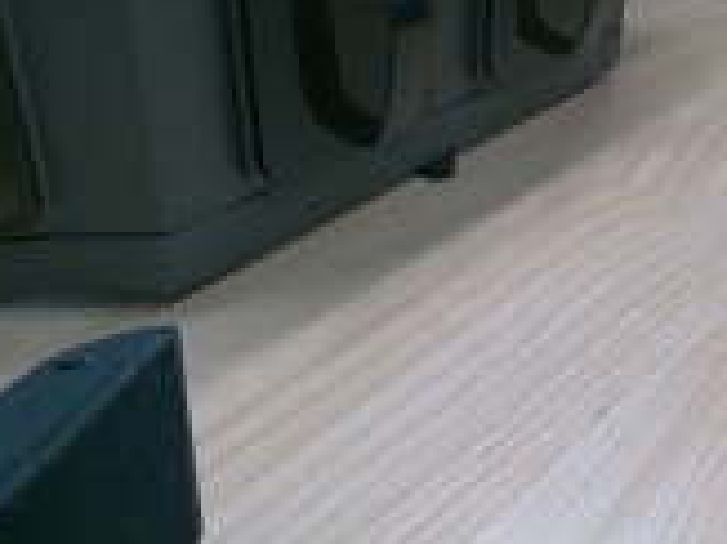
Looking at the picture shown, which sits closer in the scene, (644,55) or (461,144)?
(461,144)

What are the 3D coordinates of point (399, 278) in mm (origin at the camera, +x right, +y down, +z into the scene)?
(13, 2, 323)

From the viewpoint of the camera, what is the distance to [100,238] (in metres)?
0.303

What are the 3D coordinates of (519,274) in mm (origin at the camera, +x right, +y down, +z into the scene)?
(53, 1, 326)

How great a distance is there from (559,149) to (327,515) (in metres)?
0.225

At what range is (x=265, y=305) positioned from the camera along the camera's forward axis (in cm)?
30.9

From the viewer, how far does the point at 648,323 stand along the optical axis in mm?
303

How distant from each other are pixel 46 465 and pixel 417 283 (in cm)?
25.2

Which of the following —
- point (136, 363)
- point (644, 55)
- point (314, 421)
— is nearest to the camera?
point (136, 363)

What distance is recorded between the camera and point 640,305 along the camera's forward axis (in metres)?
0.311

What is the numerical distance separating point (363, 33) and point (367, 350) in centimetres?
9.4

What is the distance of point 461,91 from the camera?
38.1 cm

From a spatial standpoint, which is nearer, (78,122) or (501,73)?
(78,122)

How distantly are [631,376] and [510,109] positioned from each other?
16.8 centimetres

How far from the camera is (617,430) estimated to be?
0.259m

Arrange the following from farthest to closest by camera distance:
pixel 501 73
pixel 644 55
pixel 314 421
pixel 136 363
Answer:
1. pixel 644 55
2. pixel 501 73
3. pixel 314 421
4. pixel 136 363

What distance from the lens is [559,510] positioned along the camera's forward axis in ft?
0.769

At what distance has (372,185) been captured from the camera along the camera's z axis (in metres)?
0.363

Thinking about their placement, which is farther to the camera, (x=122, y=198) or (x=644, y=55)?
(x=644, y=55)

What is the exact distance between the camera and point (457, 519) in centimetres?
23.3

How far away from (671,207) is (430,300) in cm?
11.9

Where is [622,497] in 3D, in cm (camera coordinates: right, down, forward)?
(6.5, 5.7, 23.8)
